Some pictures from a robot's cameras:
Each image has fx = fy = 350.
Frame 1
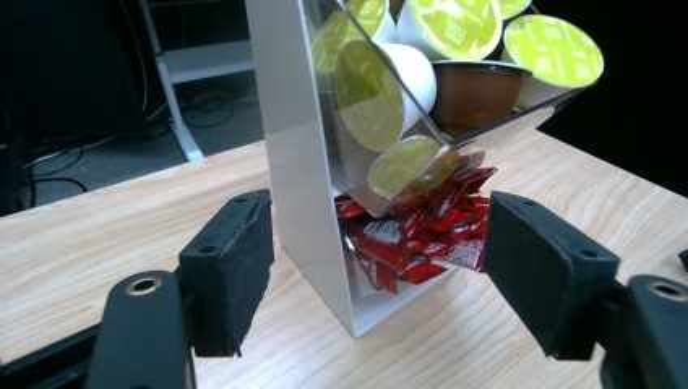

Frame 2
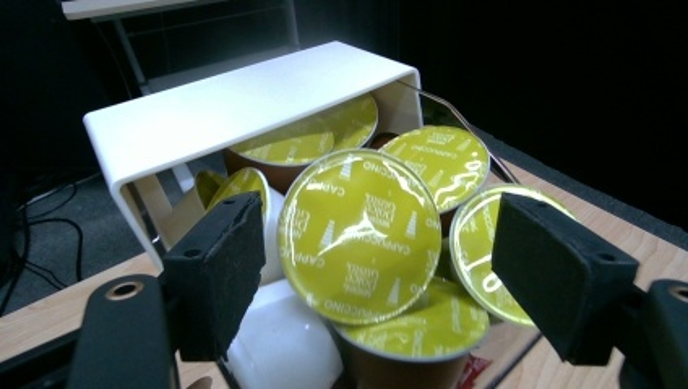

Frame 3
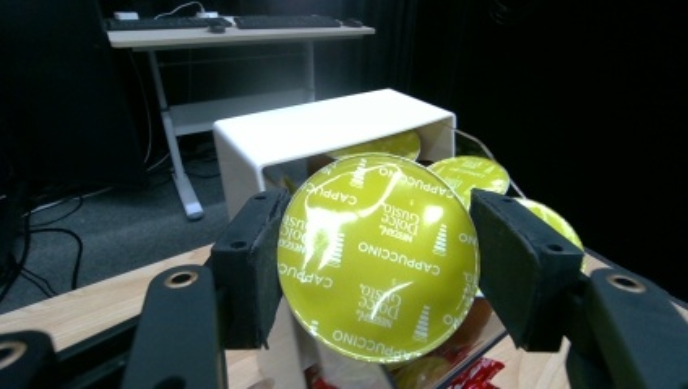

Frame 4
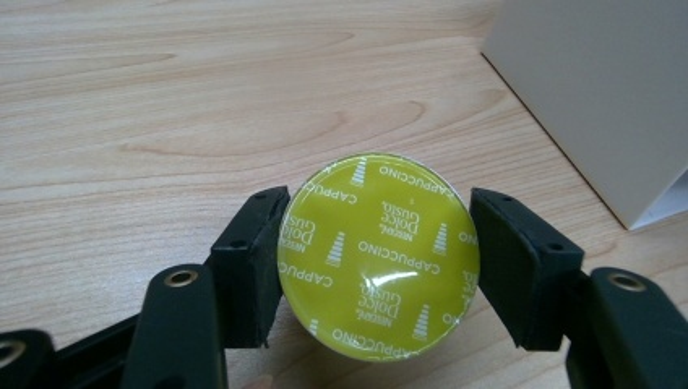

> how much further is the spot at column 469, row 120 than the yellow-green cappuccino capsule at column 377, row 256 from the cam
3.7 inches
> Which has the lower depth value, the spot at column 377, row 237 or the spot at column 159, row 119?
the spot at column 377, row 237
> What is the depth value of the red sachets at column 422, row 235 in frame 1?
9.6 inches
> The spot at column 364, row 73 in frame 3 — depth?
74.1 inches
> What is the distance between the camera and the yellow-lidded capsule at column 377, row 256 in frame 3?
3.4 inches
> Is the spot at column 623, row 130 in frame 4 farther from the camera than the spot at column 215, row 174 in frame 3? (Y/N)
N
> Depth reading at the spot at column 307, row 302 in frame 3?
3.3 inches
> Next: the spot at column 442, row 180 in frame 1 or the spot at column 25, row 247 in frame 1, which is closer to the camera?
the spot at column 442, row 180 in frame 1
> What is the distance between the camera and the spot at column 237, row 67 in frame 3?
64.7 inches
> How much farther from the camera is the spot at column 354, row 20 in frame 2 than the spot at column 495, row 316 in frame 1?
57.7 inches
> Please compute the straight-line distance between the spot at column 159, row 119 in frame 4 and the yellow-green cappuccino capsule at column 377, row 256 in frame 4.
5.0 inches
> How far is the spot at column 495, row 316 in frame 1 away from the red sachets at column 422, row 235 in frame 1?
4.9 inches
